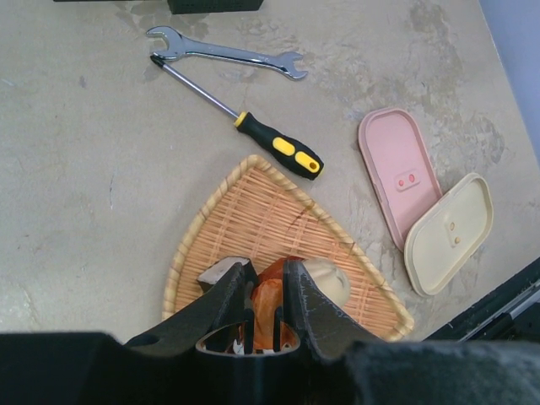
the surface at 25,178 or the surface at 335,201 farther away	the surface at 335,201
the surface at 170,207 or the surface at 366,216 farther away	the surface at 366,216
the surface at 380,71 or the surface at 517,175 farther away	the surface at 517,175
the surface at 429,65 depth value	51.4 centimetres
3D dist the surface at 335,201 to the surface at 170,207	18.0 centimetres
point-to-point distance the surface at 366,216–the surface at 25,178	33.4 centimetres
Euclidean the surface at 429,65–the surface at 517,175	23.1 centimetres
